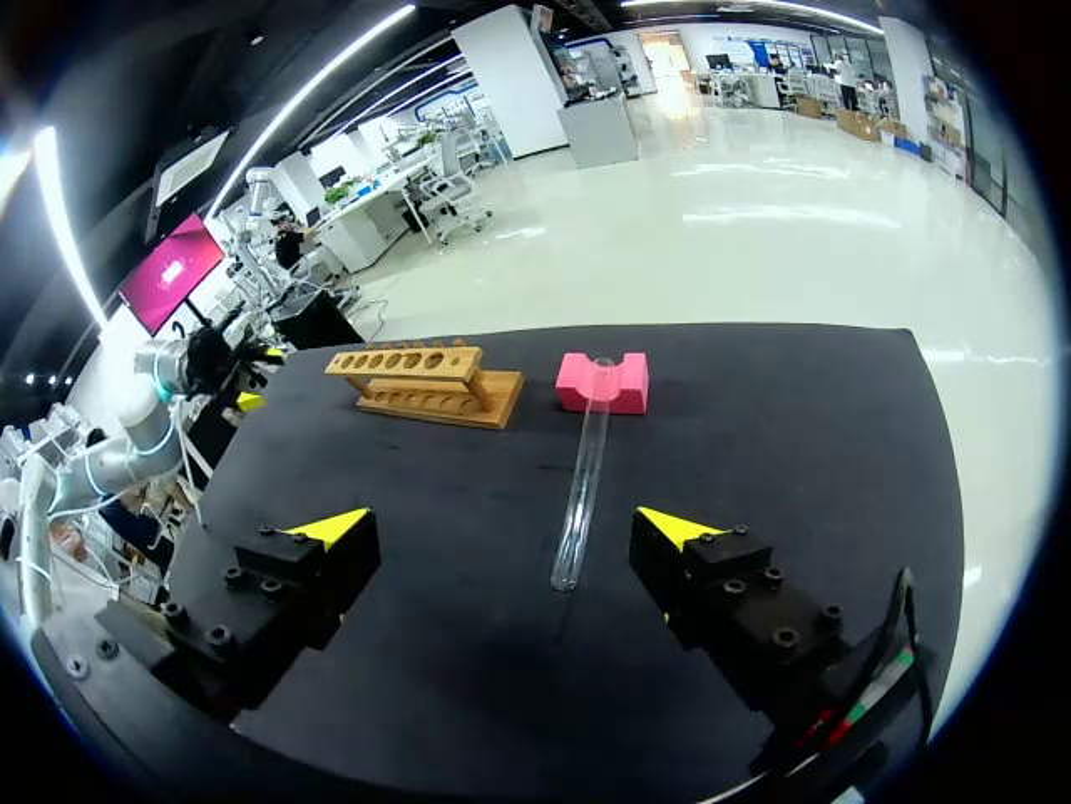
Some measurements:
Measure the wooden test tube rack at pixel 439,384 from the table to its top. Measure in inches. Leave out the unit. 3.3
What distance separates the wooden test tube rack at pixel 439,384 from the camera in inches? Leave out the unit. 16.5
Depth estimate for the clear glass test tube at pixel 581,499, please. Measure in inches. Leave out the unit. 10.9
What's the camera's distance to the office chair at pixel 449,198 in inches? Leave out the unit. 110.7
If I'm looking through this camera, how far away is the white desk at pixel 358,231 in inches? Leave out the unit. 134.2
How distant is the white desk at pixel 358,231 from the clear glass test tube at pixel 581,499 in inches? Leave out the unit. 159.6
